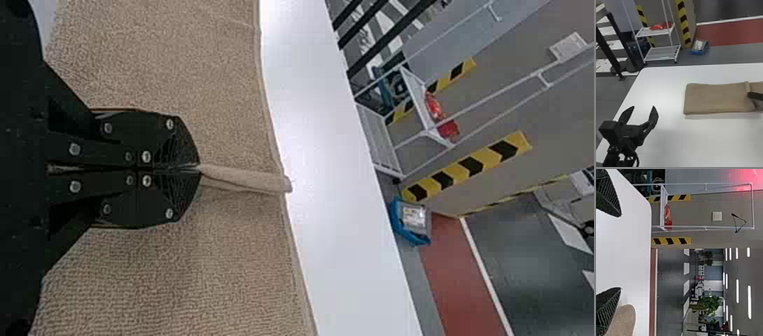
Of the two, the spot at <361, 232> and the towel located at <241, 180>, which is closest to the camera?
The towel located at <241, 180>.
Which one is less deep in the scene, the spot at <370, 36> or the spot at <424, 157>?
The spot at <424, 157>.
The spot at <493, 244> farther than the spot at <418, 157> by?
0.78 m.
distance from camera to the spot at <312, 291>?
0.25 m.
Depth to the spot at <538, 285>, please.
3.08 m.
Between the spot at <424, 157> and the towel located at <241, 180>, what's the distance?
2.00 m.
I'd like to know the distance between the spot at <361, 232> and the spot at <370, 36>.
3.44 m.
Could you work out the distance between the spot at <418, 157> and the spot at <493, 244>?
1.51 m.
